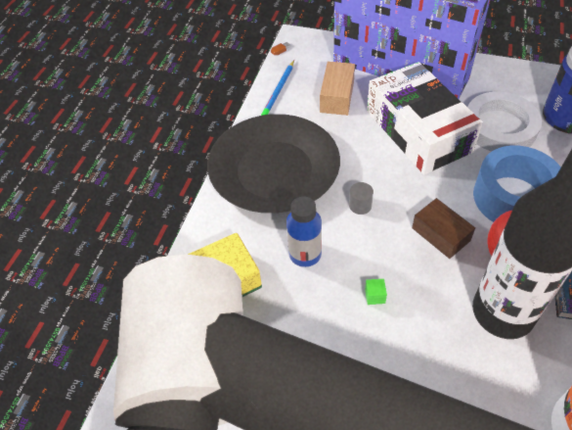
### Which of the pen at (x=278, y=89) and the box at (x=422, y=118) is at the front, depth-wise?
The box.

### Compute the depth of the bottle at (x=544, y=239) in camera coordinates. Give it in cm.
About 51.5 centimetres.

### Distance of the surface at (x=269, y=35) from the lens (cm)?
About 205.9 centimetres.

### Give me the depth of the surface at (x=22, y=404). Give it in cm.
About 129.0 centimetres.

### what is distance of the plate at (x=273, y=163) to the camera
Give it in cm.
About 84.4 centimetres.

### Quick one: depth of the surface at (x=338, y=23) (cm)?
About 91.6 centimetres.

